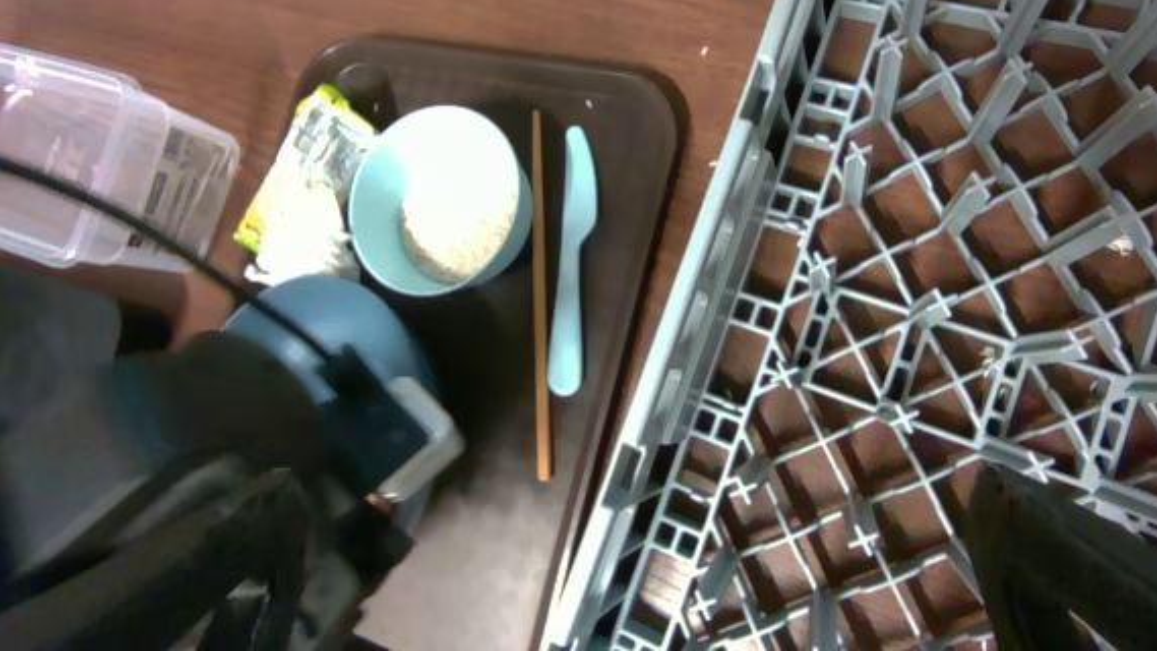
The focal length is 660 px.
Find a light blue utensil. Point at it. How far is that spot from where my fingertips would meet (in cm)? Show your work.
Where the fingertips would meet: at (640, 523), depth ≈ 9.5 cm
Light blue utensil: at (578, 182), depth ≈ 42.5 cm
Forward = object depth - fingertip depth = 42.5 - 9.5 = 33.0 cm
Right of the fingertips ≈ -4.1 cm
Down from the fingertips ≈ -9.8 cm
Total distance = sqrt(forward^2 + right^2 + down^2) = sqrt(33.0^2 + (-4.1)^2 + (-9.8)^2) = 34.7 cm
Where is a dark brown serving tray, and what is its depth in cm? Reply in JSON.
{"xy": [470, 580], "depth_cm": 41.0}
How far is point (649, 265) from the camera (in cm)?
40.8
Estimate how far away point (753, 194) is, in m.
0.349
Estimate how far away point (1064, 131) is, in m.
0.345
